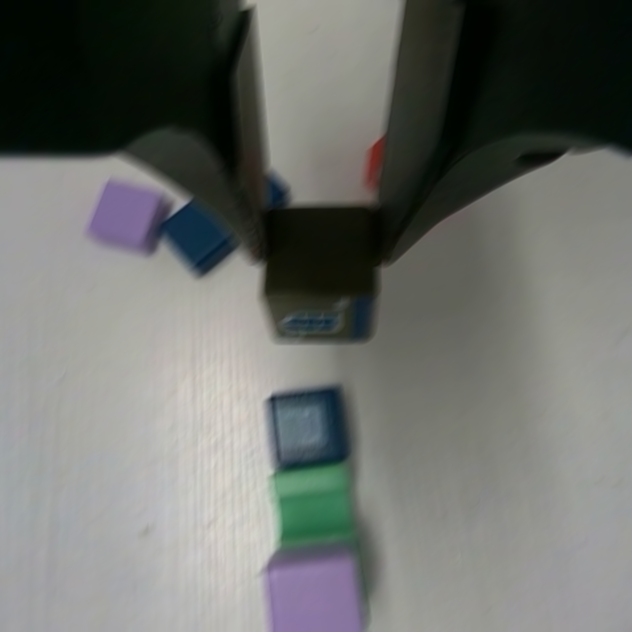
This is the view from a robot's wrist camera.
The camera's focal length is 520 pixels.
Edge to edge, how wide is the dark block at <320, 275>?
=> approximately 2.9 cm
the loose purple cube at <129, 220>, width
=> approximately 3.2 cm
